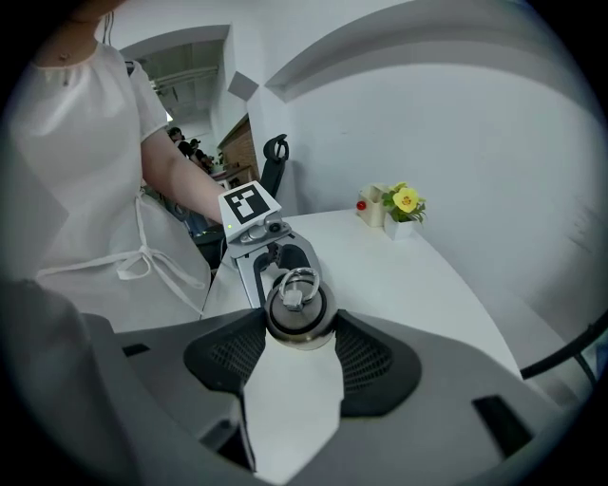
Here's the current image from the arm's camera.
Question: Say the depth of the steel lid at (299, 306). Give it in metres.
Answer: About 0.088m.

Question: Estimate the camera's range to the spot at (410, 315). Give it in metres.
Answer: Maybe 0.215m.

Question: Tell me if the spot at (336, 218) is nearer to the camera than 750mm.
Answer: yes

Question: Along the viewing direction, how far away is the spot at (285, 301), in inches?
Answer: It's 3.6in away.

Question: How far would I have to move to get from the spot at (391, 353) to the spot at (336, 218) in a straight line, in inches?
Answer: It's about 19.0in.

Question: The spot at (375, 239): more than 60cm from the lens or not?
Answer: no

